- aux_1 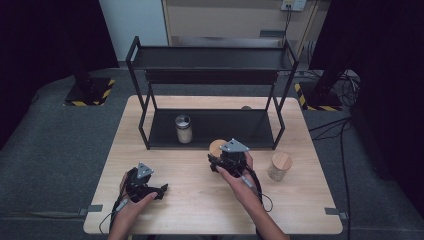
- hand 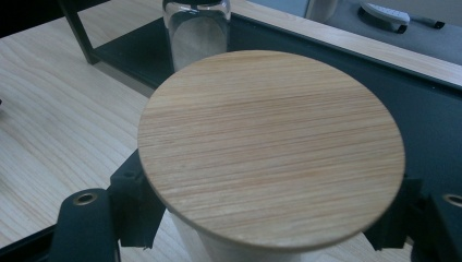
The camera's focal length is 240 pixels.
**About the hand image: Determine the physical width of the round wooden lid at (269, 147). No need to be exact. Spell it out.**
Eight centimetres.

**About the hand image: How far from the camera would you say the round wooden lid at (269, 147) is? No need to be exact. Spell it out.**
Seven centimetres.

